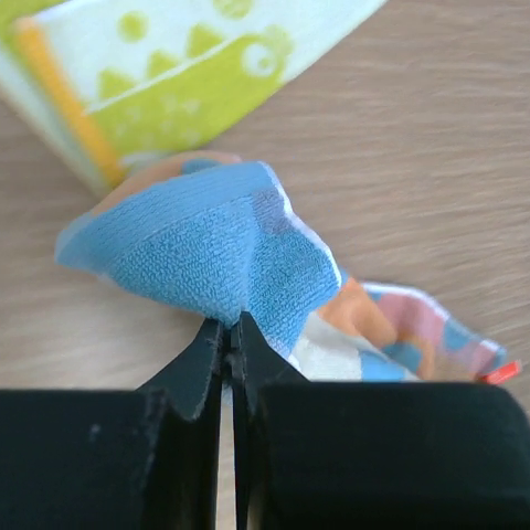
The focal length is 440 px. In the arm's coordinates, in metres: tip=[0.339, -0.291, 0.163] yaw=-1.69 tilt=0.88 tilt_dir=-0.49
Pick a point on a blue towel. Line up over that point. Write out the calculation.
Blue towel: at (213, 243)
Where the gripper would land: (142, 278)
Offset right in the picture ~ -0.002 m
Offset up in the picture ~ 0.026 m
Picture right, in the arm's axes = (cos(yaw), sin(yaw)) = (cos(-1.69), sin(-1.69)) = (-0.119, -0.993)
Picture up, in the arm's axes = (-sin(yaw), cos(yaw)) = (0.993, -0.119)
Move = offset right * picture right + offset up * picture up = -0.002 * (-0.119, -0.993) + 0.026 * (0.993, -0.119) = (0.026, -0.001) m
Goal = tip + move = (0.339, -0.291) + (0.026, -0.001) = (0.365, -0.292) m
Length of the move = sqrt(0.026**2 + (-0.001)**2) = 0.026 m
Lined up to begin with (within 0.02 m)? 0.026 >= 0.02, so no
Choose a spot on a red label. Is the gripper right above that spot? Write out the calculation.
Red label: at (506, 372)
Where the gripper would land: (142, 278)
Offset right in the picture ~ 0.364 m
Offset up in the picture ~ -0.112 m
Picture right, in the arm's axes = (cos(yaw), sin(yaw)) = (cos(-1.69), sin(-1.69)) = (-0.119, -0.993)
Picture up, in the arm's axes = (-sin(yaw), cos(yaw)) = (0.993, -0.119)
Move = offset right * picture right + offset up * picture up = 0.364 * (-0.119, -0.993) + (-0.112) * (0.993, -0.119) = (-0.155, -0.348) m
Goal = tip + move = (0.339, -0.291) + (-0.155, -0.348) = (0.184, -0.639) m
Length of the move = sqrt((-0.155)**2 + (-0.348)**2) = 0.381 m
Lined up (within 0.02 m)? 0.381 >= 0.02, so no
